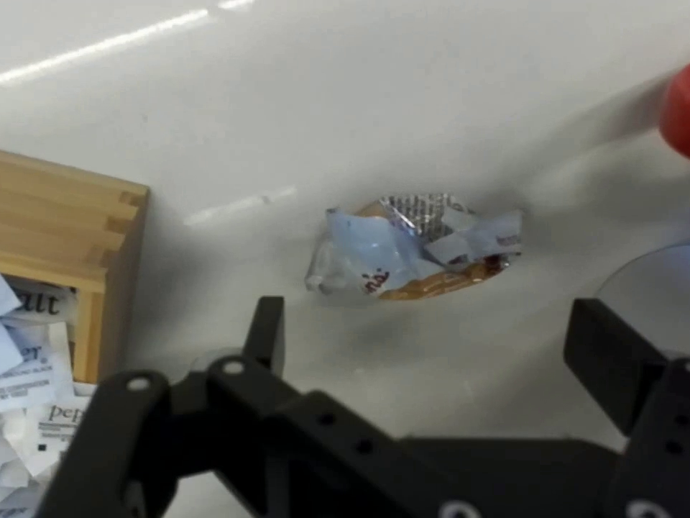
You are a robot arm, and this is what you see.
Q1. Now find how far the surface at <450, 79> is from the surface at <48, 119>.
(1) 0.15 m (2) 0.10 m (3) 0.33 m (4) 0.23 m
A1. (1) 0.15 m

Q2. In this image, which is closer: the surface at <563, 34> or the surface at <325, 279>?
(1) the surface at <325, 279> (2) the surface at <563, 34>
A2. (2) the surface at <563, 34>

Q3. Estimate the camera's range to the surface at <434, 407>.
(1) 0.17 m (2) 0.30 m
A3. (2) 0.30 m

Q4. Please determine how far apart the surface at <325, 279> and the surface at <388, 114> are.
(1) 0.08 m (2) 0.04 m
A4. (1) 0.08 m

Q5. The surface at <388, 114> — depth?
(1) 0.21 m (2) 0.36 m
A5. (1) 0.21 m

Q6. Less than 0.08 m from the camera: is that where the surface at <450, 79> is?
(1) No (2) Yes
A6. (1) No

Q7. Work out how far the surface at <560, 42> is from the camera's viewpoint.
(1) 0.20 m (2) 0.60 m (3) 0.34 m (4) 0.11 m
A7. (1) 0.20 m

